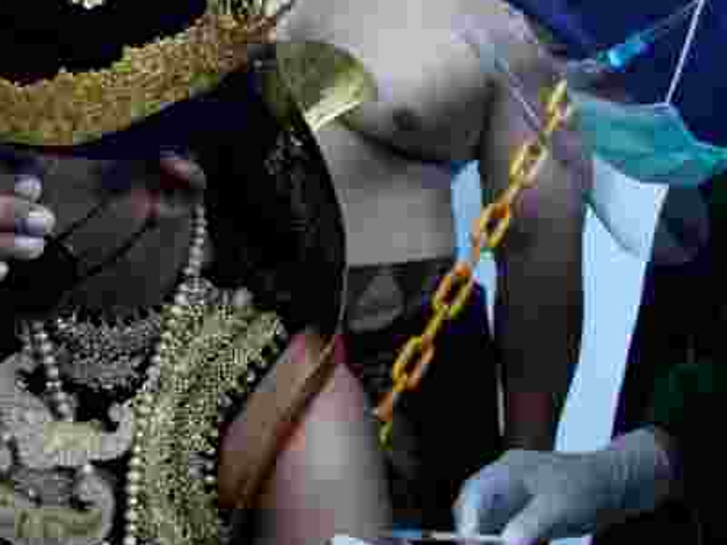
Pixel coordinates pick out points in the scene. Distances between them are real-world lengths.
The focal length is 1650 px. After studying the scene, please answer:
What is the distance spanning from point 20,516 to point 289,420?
0.24 meters

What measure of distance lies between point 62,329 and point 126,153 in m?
0.18

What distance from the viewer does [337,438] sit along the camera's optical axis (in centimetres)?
142

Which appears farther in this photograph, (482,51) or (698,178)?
(482,51)

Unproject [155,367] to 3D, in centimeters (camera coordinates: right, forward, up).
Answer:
(-18, 139, -8)

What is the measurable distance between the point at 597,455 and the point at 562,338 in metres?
0.54

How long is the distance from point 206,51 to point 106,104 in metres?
0.09

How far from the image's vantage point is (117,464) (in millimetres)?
1394

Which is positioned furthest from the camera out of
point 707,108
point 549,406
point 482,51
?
point 549,406

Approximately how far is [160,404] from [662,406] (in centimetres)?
69

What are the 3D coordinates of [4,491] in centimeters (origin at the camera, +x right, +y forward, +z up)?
(-31, 140, -19)

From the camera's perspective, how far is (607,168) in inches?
59.5

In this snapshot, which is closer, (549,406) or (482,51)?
(482,51)

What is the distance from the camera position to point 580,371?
3.00m

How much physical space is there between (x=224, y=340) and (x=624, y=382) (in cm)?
110

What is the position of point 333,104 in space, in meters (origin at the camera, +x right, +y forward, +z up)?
(-0.03, 1.83, 0.19)

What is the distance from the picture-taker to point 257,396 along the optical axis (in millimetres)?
1413

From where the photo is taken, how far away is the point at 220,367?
1.40m

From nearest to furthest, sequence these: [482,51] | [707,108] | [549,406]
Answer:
1. [707,108]
2. [482,51]
3. [549,406]

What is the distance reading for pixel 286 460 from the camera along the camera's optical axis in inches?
55.4

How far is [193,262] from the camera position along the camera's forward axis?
1398 mm

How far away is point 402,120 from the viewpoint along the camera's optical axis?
2.25 m

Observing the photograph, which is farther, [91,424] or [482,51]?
[482,51]
